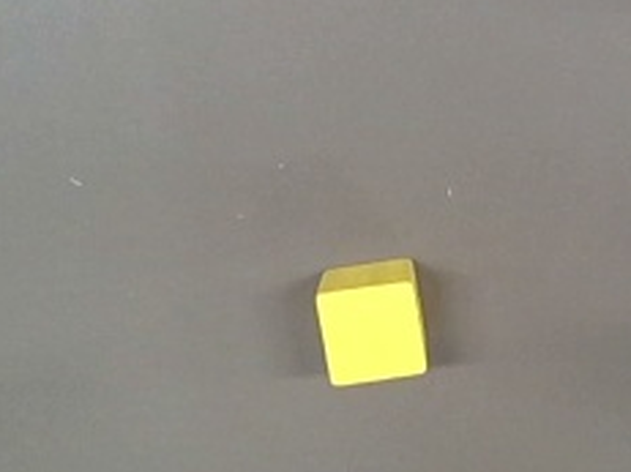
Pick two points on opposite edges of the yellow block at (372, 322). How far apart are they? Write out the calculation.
Real span: about 5.1 cm
Endpoints: (323, 329), (423, 315)
Span in the image = sqrt((423 - 323)^2 + (329 - 315)^2) = 101 px
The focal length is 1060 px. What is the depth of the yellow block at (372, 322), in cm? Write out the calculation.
Distance = focal length * real span / span in the image = 1060 * 5.1 / 101 = 53.5 cm
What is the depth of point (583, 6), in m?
0.551
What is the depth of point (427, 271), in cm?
57.3
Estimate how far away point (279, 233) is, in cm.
57.0
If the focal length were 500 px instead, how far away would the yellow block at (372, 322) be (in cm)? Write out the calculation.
Distance = focal length * real span / span in the image = 500 * 5.1 / 101 = 25.2 cm
